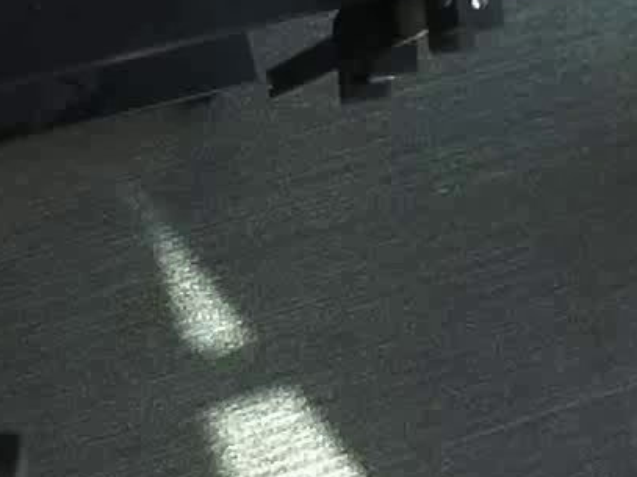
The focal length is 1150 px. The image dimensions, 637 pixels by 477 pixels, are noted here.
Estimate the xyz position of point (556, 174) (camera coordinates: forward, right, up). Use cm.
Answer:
(144.6, 27.6, 7.4)

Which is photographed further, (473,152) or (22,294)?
(473,152)

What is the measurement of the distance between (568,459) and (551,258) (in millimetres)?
243

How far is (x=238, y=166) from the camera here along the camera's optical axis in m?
1.325

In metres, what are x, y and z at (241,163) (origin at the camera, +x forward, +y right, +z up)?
(1.327, -0.090, 0.085)

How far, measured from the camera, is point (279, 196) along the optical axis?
133.9 centimetres

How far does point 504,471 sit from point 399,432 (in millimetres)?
141

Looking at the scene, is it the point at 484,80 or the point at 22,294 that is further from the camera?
the point at 484,80

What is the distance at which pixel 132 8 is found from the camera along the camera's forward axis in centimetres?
44.1

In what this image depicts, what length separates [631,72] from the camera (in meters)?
1.481

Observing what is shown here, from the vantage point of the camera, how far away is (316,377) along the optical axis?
52.99 inches

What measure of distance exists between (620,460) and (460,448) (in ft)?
0.673

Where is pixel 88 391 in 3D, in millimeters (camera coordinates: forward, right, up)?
(1261, -258, -172)

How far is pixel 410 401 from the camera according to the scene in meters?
1.381

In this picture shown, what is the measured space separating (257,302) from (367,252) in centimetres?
14.4

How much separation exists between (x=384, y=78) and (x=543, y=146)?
0.957m

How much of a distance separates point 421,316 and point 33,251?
0.463 meters

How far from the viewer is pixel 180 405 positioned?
4.245 feet

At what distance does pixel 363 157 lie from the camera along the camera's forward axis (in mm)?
1373

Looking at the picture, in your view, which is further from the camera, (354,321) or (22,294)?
(354,321)

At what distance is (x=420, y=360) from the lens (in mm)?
1385
